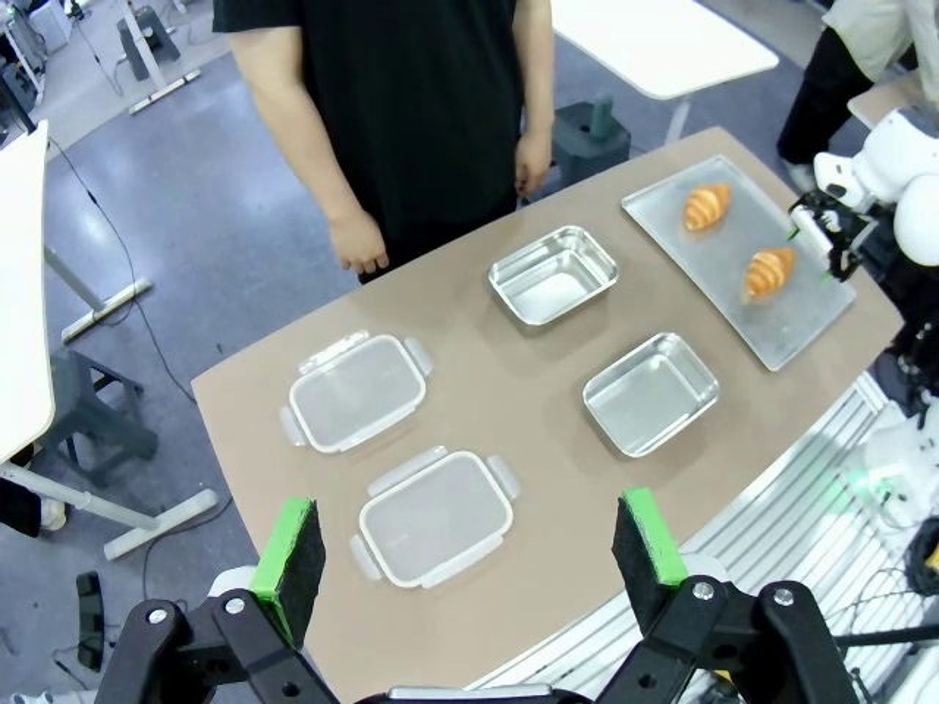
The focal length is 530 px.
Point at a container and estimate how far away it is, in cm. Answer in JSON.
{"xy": [562, 270], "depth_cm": 86.6}
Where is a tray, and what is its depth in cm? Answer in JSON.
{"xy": [781, 326], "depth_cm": 81.1}
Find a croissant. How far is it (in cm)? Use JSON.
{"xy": [709, 201], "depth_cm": 87.3}
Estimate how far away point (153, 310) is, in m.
1.905
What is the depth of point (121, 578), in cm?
144.3
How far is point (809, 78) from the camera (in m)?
1.653
